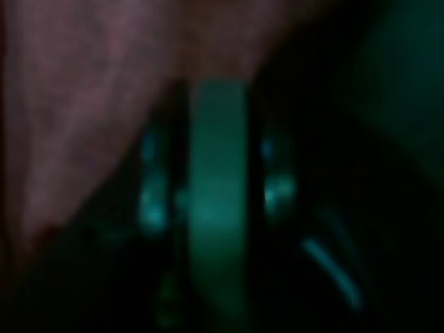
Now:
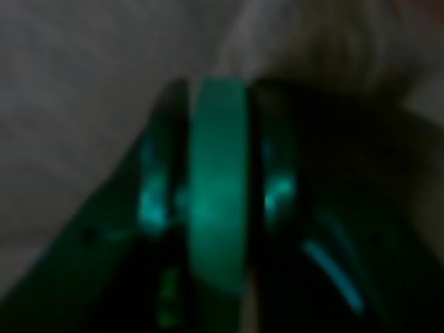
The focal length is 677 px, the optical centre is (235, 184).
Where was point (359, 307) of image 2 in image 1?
on the gripper
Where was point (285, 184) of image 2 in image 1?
on the gripper
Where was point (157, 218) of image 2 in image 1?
on the gripper
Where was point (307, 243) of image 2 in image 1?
on the gripper
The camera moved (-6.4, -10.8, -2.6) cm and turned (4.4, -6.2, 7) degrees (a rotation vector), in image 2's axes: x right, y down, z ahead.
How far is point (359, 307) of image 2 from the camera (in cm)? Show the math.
Match in image 1: it moves with the camera, so can't triangulate
Estimated depth: about 7.2 cm
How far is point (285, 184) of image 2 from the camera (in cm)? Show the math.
Match in image 1: it moves with the camera, so can't triangulate
Estimated depth: about 8.8 cm
